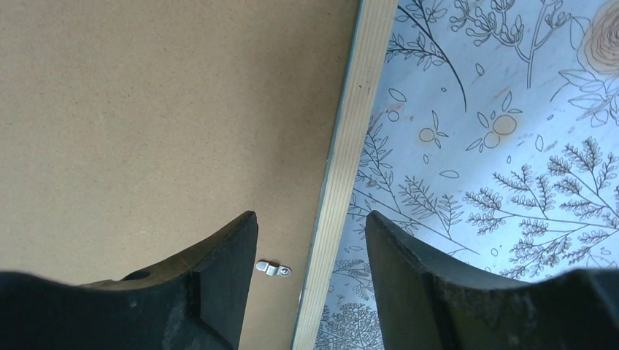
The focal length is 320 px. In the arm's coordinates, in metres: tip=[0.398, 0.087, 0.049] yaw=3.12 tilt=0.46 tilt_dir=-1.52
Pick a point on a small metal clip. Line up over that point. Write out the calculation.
Small metal clip: pixel (271, 269)
Where the gripper would land: (313, 183)
Gap right in the image ≈ -0.028 m
Gap up in the image ≈ -0.062 m
Image right, in the arm's axes = (cos(yaw), sin(yaw)) = (cos(3.12), sin(3.12)) = (-1.000, 0.022)
Image up, in the arm's axes = (-sin(yaw), cos(yaw)) = (-0.022, -1.000)
Move = gap right × image right + gap up × image up = -0.028 × (-1.000, 0.022) + (-0.062) × (-0.022, -1.000) = (0.029, 0.061) m
New position = tip + move = (0.398, 0.087) + (0.029, 0.061) = (0.427, 0.148) m
Distance to move = √(0.029² + 0.061²) = 0.068 m
Lined up to begin with (within 0.02 m)? 0.068 ≥ 0.02, so no
